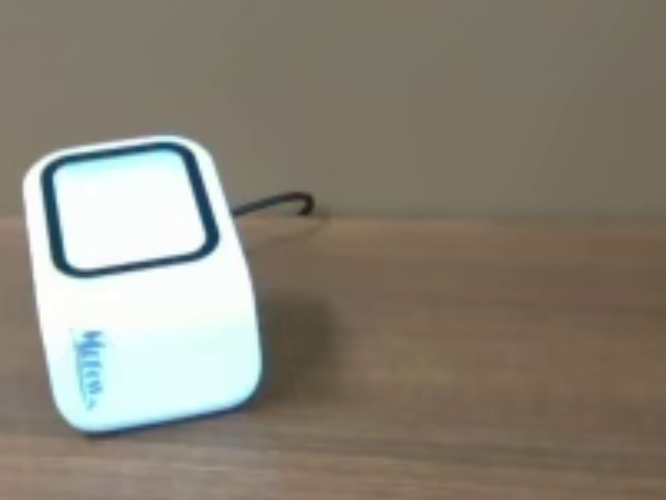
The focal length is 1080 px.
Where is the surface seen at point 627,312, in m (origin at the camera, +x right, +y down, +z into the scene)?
(0.139, 0.030, 0.519)

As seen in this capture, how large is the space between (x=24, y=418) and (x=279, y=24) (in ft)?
0.86

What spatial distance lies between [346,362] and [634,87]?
0.747 feet

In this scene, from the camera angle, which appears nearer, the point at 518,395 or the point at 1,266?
the point at 518,395

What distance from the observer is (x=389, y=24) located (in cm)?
58.9

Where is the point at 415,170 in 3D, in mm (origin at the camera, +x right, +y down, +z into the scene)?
(47, -46, 626)

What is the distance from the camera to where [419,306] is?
0.54 metres

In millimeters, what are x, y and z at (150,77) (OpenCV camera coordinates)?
(-107, -100, 622)

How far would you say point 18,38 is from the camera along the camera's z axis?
622mm

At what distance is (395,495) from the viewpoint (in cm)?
40.5

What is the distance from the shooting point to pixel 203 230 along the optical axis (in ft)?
1.53

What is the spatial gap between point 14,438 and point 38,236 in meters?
0.09

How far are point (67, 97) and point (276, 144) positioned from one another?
129 millimetres

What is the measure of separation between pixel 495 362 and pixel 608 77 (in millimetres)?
188

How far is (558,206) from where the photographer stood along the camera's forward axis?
62.3 cm

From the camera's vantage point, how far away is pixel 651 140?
0.60 m

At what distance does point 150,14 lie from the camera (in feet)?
1.98

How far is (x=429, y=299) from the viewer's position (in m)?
0.54

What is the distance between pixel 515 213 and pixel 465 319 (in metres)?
0.13
